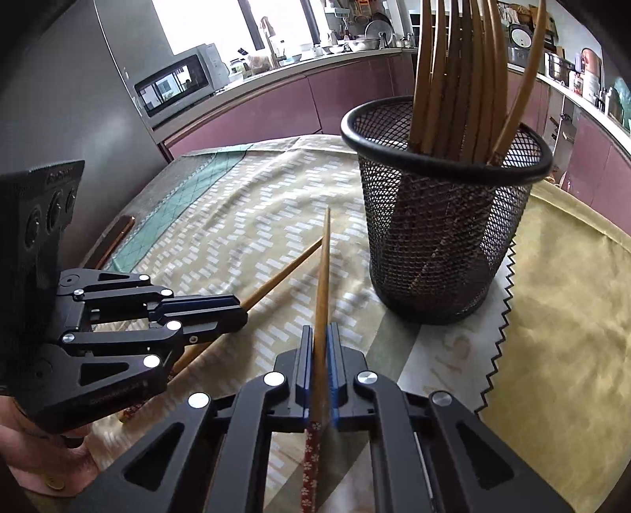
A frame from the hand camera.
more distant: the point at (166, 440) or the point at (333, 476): The point at (333, 476).
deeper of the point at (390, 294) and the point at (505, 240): The point at (390, 294).
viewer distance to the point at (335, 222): 19 centimeters.
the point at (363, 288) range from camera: 15 centimeters.
